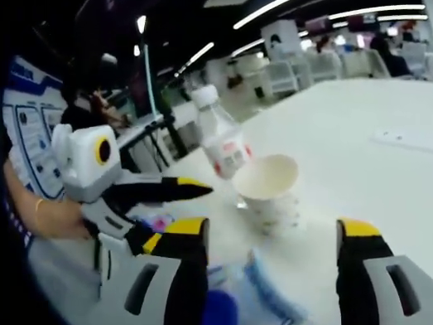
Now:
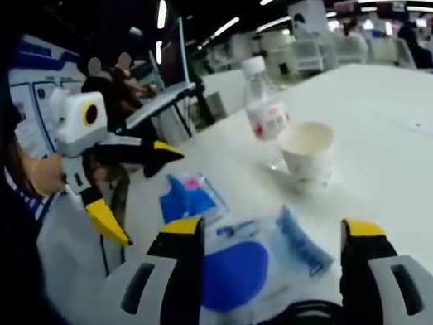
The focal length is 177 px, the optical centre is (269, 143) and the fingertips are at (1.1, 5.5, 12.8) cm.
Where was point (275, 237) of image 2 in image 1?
[243, 287]
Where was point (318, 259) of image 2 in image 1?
[287, 315]
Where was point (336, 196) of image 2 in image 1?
[310, 233]
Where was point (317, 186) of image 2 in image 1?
[285, 227]
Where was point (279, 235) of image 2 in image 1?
[247, 284]
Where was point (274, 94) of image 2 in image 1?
[231, 127]
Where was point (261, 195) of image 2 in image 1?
[227, 237]
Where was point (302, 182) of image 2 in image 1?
[268, 225]
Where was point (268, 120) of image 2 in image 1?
[225, 157]
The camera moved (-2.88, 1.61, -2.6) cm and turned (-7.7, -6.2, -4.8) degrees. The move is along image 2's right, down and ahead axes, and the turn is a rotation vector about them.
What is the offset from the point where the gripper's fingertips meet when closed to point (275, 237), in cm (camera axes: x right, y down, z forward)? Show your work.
Match in image 1: (243, 287)
Lens distortion: too large to triangulate
Depth ≈ 17.6 cm
Right of the camera ≈ 0.6 cm
Down from the camera ≈ 10.5 cm
Offset = (right, down, depth) − fingertips = (0.6, 10.5, 17.6) − (1.1, 5.5, 12.8) = (-0.5, 5.0, 4.8) cm
Is that point where the fingertips would close? no
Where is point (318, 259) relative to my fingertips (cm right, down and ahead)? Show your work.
Match in image 1: (287, 315)
Lens distortion: too large to triangulate
Depth ≈ 12.6 cm
Right of the camera ≈ 4.2 cm
Down from the camera ≈ 10.2 cm
Offset = (right, down, depth) − fingertips = (4.2, 10.2, 12.6) − (1.1, 5.5, 12.8) = (3.1, 4.7, -0.2) cm
Is that point where the fingertips would close? no
